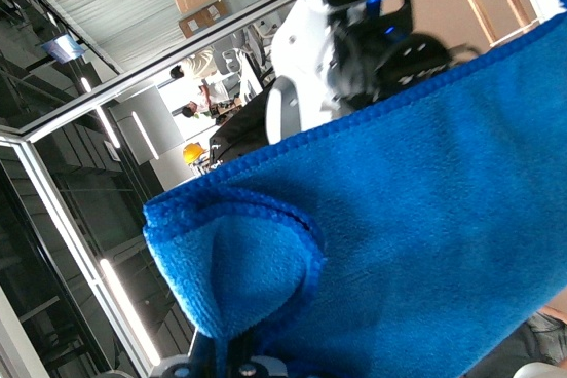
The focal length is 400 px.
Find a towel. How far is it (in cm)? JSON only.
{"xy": [382, 243], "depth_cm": 18.5}
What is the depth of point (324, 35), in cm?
23.8
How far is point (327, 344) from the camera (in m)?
0.143
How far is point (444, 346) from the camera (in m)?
0.166
